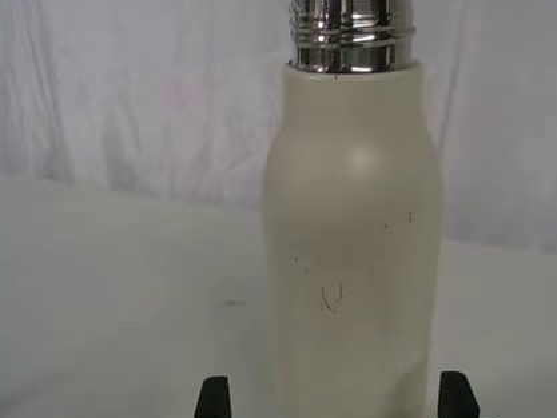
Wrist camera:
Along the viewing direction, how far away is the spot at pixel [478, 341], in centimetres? Looks like 35.4 centimetres.
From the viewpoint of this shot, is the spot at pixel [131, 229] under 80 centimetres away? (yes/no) Yes.
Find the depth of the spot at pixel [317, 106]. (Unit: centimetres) Roughly 16.6 centimetres from the viewpoint.
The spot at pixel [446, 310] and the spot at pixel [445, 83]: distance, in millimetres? Around 224 millimetres, point to point.
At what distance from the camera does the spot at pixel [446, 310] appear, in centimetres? It's about 39.1 centimetres away.
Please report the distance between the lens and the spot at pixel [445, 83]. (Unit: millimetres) I'd say 492 millimetres.
